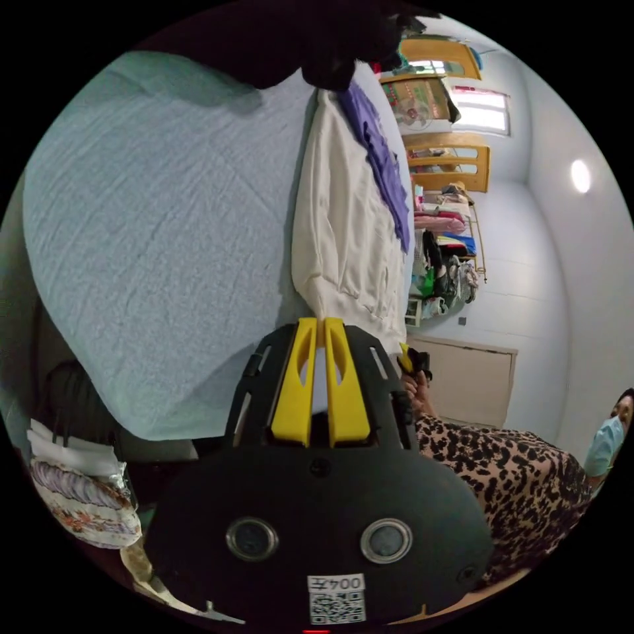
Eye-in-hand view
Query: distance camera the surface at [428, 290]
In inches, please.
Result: It's 78.0 inches away.
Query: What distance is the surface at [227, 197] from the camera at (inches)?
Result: 4.5 inches.
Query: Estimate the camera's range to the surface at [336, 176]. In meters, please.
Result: Roughly 0.200 meters from the viewpoint.
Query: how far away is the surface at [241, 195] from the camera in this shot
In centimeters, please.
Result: Looks like 12.2 centimeters.
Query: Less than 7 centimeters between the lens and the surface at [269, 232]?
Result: No.
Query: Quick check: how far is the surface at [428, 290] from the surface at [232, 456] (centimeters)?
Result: They're about 238.2 centimeters apart.
